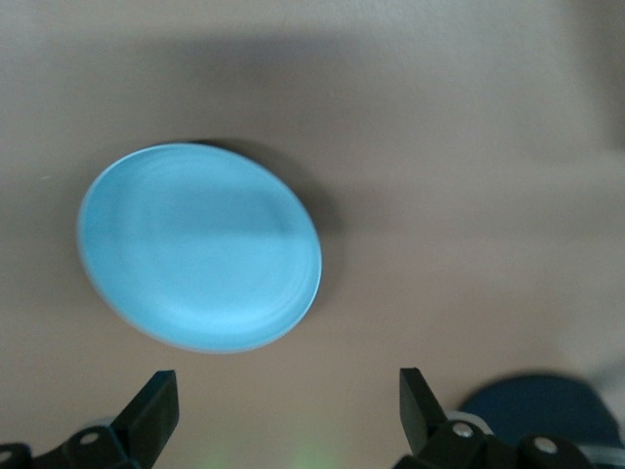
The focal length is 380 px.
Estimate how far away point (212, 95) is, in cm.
27.6
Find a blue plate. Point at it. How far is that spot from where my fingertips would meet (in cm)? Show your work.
Where the fingertips would meet: at (290, 373), depth ≈ 16.4 cm
Blue plate: at (198, 246), depth ≈ 33.7 cm
Forward = object depth - fingertip depth = 33.7 - 16.4 = 17.3 cm
Right of the fingertips ≈ -9.3 cm
Down from the fingertips ≈ -5.0 cm
Straight-line distance = √(forward² + right² + down²) = √(17.3² + (-9.3)² + (-5.0)²) = 20.3 cm
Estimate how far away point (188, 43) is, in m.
0.260
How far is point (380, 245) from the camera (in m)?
0.328
